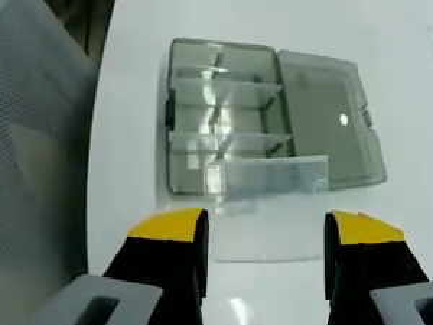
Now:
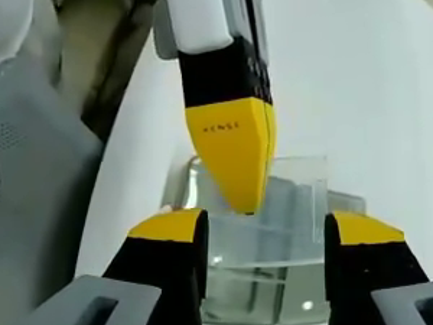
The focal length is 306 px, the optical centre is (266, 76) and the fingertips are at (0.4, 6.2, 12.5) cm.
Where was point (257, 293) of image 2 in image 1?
[272, 173]
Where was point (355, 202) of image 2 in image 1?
[348, 68]
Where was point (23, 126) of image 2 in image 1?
[22, 29]
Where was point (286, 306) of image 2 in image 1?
[304, 178]
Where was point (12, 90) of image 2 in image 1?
out of view
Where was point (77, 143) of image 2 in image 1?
[73, 59]
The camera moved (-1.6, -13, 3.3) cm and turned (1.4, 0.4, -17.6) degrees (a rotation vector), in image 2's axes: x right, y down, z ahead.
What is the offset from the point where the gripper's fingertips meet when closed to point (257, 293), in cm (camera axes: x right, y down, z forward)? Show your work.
Match in image 1: (272, 173)
Lens distortion: too large to triangulate
Depth: about 26.8 cm
Right of the camera: about -0.9 cm
Down from the camera: about 23.2 cm
From the fingertips = (right, down, depth) - fingertips = (-0.9, 23.2, 26.8) - (0.4, 6.2, 12.5) = (-1.3, 17.0, 14.3) cm
Between the fingers? no
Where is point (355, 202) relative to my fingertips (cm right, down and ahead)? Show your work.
Match in image 1: (348, 68)
Lens distortion: too large to triangulate
Depth: about 35.1 cm
Right of the camera: about 11.3 cm
Down from the camera: about 15.9 cm
From the fingertips = (right, down, depth) - fingertips = (11.3, 15.9, 35.1) - (0.4, 6.2, 12.5) = (10.9, 9.7, 22.6) cm
Between the fingers? no
